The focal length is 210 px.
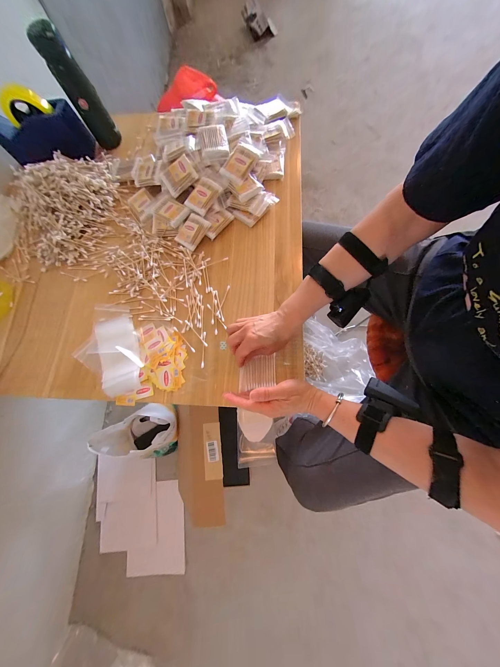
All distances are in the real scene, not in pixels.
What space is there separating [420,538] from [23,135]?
217.3 cm

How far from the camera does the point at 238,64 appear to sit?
1184 millimetres

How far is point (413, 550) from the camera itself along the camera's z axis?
1078 mm

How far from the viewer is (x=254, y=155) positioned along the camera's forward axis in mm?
467

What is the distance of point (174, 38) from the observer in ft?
3.815

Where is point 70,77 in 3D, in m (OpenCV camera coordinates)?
(-0.381, -0.544, 0.456)

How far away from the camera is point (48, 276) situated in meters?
0.511

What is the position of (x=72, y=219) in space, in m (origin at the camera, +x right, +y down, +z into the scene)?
(-0.415, -0.267, 0.502)

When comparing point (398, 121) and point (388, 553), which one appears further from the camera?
point (398, 121)

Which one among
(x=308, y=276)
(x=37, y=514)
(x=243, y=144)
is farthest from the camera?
(x=37, y=514)

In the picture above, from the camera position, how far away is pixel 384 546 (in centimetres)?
104.6

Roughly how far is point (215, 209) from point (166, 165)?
157 millimetres

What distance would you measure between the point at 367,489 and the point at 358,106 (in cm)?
186.1

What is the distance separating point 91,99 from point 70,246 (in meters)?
0.340

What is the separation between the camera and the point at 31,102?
0.483m

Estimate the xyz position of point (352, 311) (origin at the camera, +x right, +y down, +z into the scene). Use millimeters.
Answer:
(172, -37, 360)

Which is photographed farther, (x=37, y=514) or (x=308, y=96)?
(x=308, y=96)

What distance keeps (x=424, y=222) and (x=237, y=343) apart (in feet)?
1.039

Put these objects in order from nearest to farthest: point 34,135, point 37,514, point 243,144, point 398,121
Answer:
1. point 243,144
2. point 34,135
3. point 37,514
4. point 398,121

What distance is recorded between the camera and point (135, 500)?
1.012 meters

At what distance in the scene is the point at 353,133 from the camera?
1223 mm

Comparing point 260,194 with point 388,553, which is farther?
point 388,553

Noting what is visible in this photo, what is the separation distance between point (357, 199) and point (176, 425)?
4.477 ft
